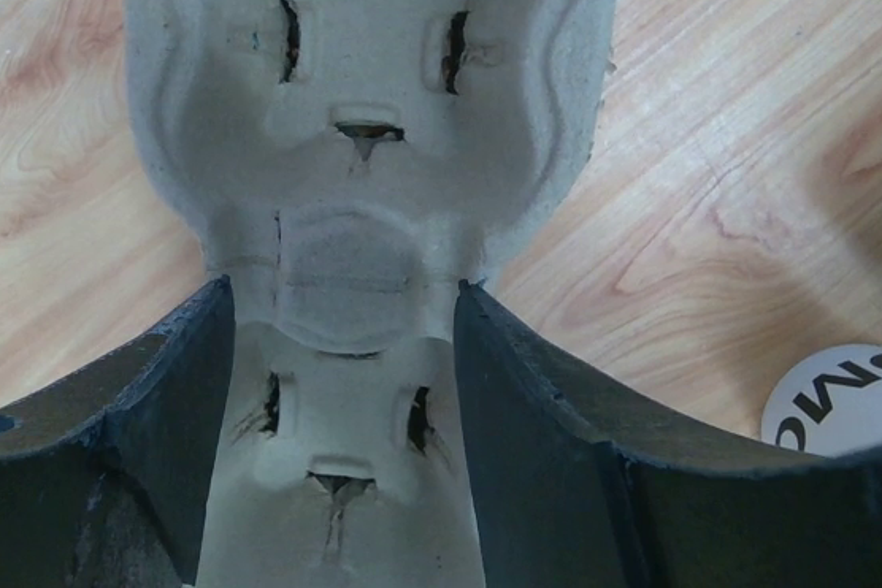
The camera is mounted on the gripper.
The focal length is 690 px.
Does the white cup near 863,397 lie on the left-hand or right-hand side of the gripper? right
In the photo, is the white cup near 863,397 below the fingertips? yes
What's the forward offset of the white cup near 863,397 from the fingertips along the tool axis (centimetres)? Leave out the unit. 0.6
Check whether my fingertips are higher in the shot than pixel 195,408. yes
